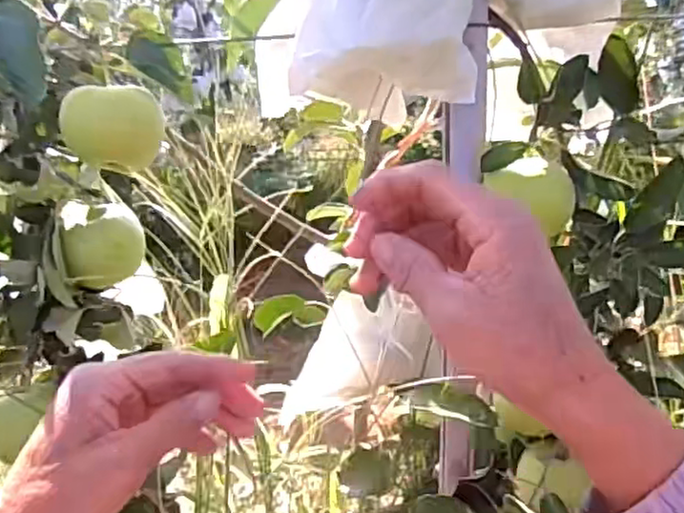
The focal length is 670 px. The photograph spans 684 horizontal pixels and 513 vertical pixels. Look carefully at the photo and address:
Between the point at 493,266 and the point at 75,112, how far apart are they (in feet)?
0.998

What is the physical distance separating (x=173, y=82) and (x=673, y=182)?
0.335 metres

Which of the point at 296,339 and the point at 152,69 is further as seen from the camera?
the point at 296,339

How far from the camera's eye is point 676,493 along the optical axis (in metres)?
0.248

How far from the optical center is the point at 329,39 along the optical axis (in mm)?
388

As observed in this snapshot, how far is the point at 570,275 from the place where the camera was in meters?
0.453

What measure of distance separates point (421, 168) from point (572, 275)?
20.9 cm

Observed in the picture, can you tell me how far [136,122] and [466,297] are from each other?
0.287 m

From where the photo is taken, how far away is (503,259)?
270mm

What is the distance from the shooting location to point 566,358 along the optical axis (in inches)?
10.40

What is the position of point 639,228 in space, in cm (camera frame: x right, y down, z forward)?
(19.5, -1.8, 42.5)

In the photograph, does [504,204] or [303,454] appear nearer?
[504,204]

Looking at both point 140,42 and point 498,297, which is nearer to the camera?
point 498,297

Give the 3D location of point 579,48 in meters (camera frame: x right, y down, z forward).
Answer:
(0.176, -0.155, 0.485)

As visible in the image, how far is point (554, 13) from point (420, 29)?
0.356ft

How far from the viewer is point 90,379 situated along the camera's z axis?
324 mm

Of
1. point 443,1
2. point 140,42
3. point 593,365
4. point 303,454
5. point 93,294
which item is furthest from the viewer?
point 303,454

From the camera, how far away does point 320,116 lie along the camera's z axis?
0.615 meters

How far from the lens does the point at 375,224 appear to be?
321 mm

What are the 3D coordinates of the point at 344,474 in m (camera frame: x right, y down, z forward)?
(0.003, 0.232, 0.708)

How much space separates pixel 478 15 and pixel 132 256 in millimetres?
299

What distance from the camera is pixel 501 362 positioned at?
0.879 feet

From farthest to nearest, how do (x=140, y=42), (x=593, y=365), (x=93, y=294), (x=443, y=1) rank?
1. (x=93, y=294)
2. (x=140, y=42)
3. (x=443, y=1)
4. (x=593, y=365)
